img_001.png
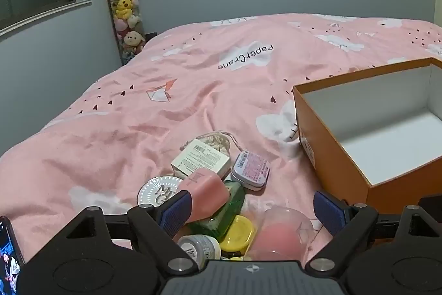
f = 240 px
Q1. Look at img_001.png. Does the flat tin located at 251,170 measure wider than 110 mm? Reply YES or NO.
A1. NO

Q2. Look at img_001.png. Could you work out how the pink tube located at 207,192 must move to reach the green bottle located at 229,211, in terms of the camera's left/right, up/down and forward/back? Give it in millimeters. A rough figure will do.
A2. 19 mm to the right, 31 mm down, 29 mm forward

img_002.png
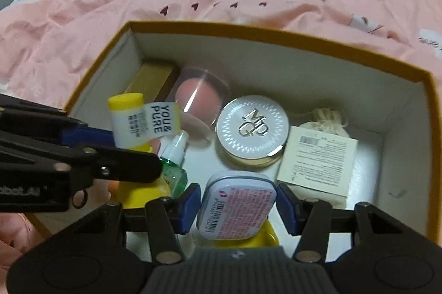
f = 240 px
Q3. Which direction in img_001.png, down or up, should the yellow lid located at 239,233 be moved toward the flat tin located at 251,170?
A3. up

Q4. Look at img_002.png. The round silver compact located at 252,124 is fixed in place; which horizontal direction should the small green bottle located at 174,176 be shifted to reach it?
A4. right

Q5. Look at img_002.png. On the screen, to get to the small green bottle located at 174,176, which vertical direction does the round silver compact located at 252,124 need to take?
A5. down

